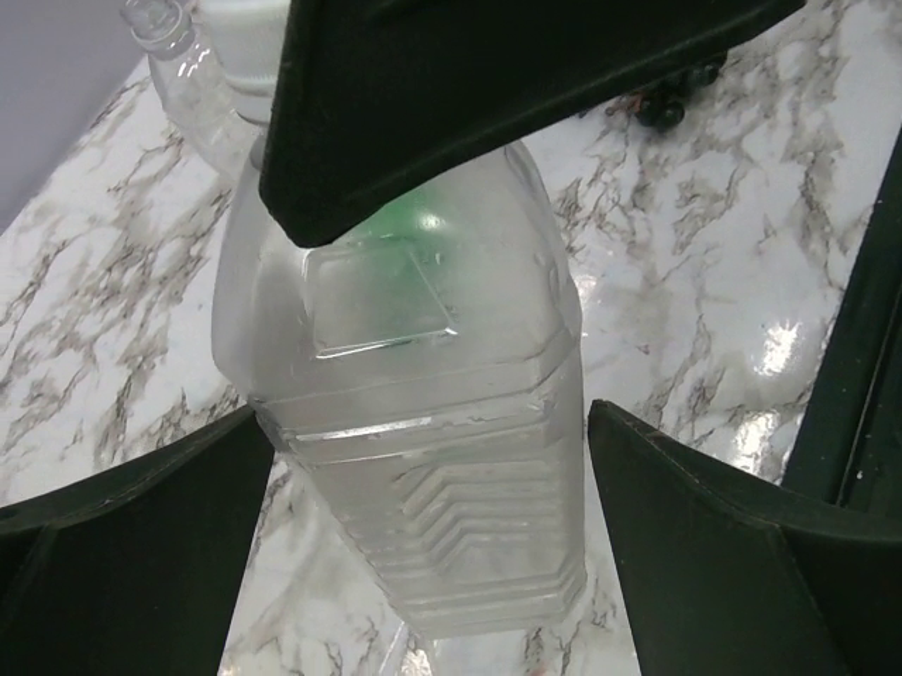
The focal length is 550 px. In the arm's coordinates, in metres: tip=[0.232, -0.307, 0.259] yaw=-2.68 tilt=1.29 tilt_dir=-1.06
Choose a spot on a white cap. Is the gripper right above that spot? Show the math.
White cap: pixel (245, 28)
Going straight down, the gripper lands at: (431, 414)
Offset right in the picture ≈ -0.010 m
Offset up in the picture ≈ 0.035 m
Picture right, in the arm's axes = (cos(yaw), sin(yaw)) = (cos(-2.68), sin(-2.68)) = (-0.895, -0.445)
Picture up, in the arm's axes = (-sin(yaw), cos(yaw)) = (0.445, -0.895)
Move = offset right × picture right + offset up × picture up = -0.010 × (-0.895, -0.445) + 0.035 × (0.445, -0.895) = (0.025, -0.027) m
New position = tip + move = (0.232, -0.307) + (0.025, -0.027) = (0.257, -0.334) m
Length of the move = √(0.025² + (-0.027)²) = 0.037 m
Lined up (within 0.02 m)? 0.037 ≥ 0.02, so no
